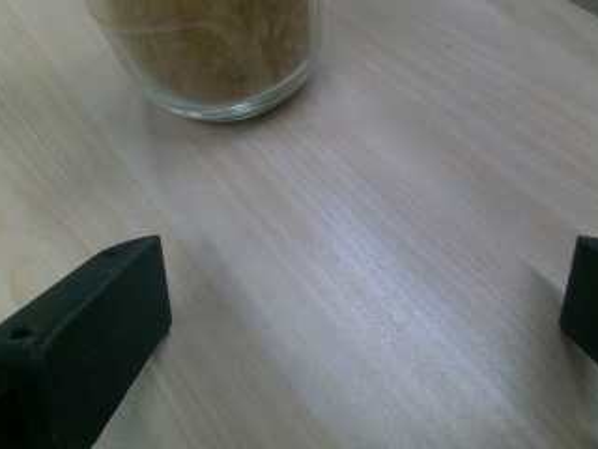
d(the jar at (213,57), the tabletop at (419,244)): 10.0 cm
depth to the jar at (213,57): 14.8 cm
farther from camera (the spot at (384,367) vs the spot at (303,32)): the spot at (303,32)
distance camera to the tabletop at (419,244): 14.3 cm
